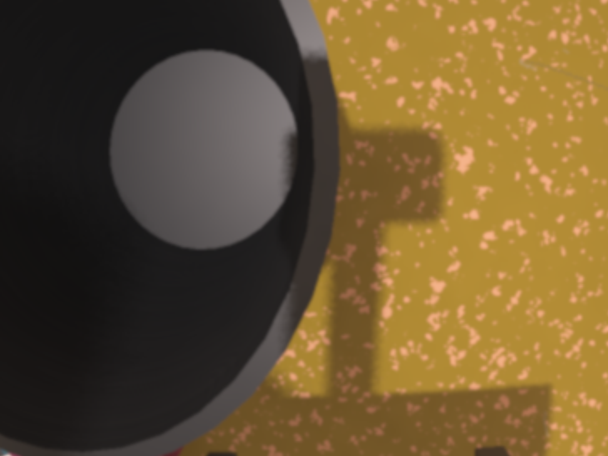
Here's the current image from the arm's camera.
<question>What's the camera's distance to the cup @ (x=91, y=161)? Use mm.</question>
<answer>Estimated at 152 mm.</answer>
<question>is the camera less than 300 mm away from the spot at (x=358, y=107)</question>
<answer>yep</answer>
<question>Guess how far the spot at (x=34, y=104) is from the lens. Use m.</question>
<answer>Its depth is about 0.123 m.</answer>
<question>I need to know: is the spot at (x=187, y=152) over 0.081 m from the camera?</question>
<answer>yep</answer>
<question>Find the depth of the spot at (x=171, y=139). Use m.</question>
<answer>0.158 m or so.</answer>
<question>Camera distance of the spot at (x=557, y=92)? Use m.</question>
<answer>That's 0.147 m.</answer>
